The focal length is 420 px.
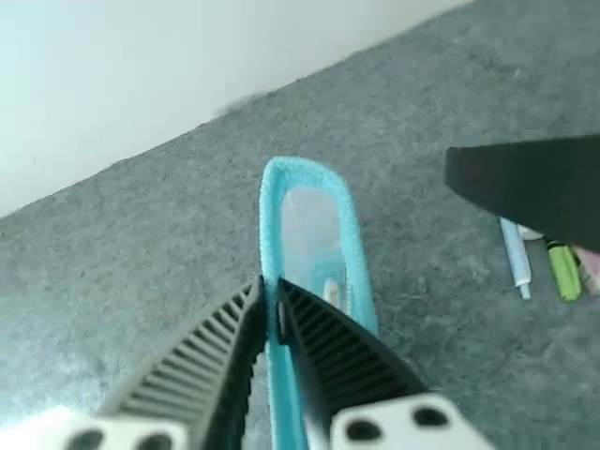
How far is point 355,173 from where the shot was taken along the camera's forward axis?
16.03 inches

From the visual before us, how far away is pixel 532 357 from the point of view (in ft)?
0.979

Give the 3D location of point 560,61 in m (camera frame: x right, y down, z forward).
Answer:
(0.260, -0.164, 0.422)

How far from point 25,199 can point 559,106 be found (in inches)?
22.20

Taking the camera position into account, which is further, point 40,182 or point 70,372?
point 40,182

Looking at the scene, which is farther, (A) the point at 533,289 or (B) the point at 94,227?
(B) the point at 94,227

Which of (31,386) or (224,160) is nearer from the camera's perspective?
(31,386)

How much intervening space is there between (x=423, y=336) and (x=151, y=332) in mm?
228

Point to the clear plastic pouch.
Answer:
(315, 226)

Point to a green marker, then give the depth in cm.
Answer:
(564, 269), 31.5 cm

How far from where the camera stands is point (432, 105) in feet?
1.403

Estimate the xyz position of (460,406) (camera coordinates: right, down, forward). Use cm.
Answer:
(11.2, 12.4, 29.2)

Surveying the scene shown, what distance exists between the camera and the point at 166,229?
42.6 centimetres

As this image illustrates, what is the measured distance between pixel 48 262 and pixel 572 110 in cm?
52.9

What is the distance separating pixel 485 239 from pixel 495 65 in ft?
0.668

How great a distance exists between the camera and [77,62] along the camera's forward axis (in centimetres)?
39.8

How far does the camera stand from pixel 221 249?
1.307 feet

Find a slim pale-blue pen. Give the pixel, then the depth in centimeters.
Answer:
(515,258), 32.9 centimeters

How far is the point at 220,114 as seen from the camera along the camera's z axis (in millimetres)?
497

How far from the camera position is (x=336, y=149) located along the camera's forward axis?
427mm
